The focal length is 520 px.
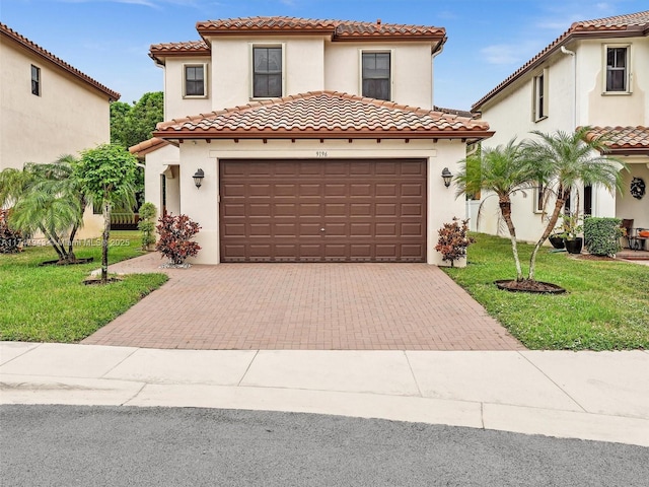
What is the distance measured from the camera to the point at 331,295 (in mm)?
10039

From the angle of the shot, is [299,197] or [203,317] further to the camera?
[299,197]

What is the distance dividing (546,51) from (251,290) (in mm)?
13867

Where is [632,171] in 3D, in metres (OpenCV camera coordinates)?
(10.29, -2.39, 17.50)

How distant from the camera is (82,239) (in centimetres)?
2191

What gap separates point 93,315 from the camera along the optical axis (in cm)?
812

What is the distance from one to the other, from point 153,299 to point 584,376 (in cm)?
715

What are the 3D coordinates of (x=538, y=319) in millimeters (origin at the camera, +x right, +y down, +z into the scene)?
(3256, 1147, 7945)

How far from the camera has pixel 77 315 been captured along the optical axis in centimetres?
809

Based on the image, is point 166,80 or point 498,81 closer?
point 166,80

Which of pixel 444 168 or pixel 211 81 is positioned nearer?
pixel 444 168

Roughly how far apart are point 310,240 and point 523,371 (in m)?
8.94

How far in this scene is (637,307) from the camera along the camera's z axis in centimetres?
880

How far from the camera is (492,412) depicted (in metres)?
4.79

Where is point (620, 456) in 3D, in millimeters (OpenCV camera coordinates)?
(2253, 1619, 3988)

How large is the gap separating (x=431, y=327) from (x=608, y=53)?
13.6 meters

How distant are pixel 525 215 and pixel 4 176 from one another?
18.4 m

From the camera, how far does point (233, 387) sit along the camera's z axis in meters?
5.42

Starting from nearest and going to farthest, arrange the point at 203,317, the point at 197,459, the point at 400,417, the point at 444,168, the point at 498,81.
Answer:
the point at 197,459
the point at 400,417
the point at 203,317
the point at 444,168
the point at 498,81

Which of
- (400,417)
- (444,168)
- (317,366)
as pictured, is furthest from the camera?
(444,168)

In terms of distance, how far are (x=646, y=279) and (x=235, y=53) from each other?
13.5 metres

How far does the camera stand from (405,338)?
7.26 metres

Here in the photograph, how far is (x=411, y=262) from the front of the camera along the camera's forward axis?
1417cm
